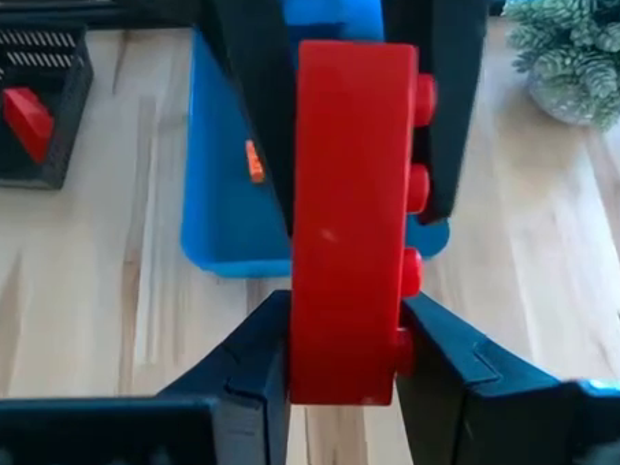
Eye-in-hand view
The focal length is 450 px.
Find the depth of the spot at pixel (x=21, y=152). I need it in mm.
~396 mm
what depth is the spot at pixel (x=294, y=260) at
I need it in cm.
~8.3 cm
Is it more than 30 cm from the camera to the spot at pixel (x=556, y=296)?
Yes
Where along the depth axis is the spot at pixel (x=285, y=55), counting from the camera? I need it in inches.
~3.9 in
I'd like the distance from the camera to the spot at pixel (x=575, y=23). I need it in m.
~0.322 m
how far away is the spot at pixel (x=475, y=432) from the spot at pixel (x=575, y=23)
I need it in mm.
~359 mm
